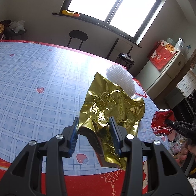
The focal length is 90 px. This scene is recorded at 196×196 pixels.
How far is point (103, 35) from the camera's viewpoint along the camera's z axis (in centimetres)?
117.7

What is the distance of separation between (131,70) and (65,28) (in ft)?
4.989

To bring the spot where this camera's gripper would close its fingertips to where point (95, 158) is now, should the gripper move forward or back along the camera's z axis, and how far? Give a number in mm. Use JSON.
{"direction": "forward", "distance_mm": 65}

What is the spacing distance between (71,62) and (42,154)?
437mm

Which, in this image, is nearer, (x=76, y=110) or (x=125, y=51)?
(x=76, y=110)

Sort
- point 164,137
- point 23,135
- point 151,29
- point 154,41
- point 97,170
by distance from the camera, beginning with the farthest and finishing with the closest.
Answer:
point 154,41, point 151,29, point 164,137, point 97,170, point 23,135

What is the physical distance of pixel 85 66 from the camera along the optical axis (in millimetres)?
446

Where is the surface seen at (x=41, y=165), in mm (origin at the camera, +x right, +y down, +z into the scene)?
(-49, 60, 54)

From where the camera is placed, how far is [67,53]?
472 mm

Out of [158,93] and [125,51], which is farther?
[158,93]

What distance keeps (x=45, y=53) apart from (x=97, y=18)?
1.212 meters

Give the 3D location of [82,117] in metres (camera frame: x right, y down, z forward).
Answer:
(-0.019, 0.024, 0.116)

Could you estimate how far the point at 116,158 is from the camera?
3.88 inches

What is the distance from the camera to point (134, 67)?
1.821m

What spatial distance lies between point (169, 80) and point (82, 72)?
1823 mm

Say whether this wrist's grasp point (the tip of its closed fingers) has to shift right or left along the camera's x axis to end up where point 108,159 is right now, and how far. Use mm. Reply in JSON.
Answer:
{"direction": "right", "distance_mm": 18}

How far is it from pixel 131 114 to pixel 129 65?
4.224ft

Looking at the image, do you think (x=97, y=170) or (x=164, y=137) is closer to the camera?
(x=97, y=170)

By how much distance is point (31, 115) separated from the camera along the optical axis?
0.624 feet

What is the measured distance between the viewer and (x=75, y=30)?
2.967 ft

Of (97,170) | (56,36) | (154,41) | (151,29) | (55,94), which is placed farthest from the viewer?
(154,41)

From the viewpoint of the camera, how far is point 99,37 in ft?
3.893

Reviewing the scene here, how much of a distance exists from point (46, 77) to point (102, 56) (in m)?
1.371

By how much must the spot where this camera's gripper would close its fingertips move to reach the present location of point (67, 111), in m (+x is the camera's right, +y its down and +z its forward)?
(-0.081, 0.005, 0.118)

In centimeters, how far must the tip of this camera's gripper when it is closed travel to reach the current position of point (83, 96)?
19.0

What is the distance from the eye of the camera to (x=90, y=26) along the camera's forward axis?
101.0 cm

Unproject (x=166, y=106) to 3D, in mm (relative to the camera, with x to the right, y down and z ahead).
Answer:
(2446, 320, 2631)
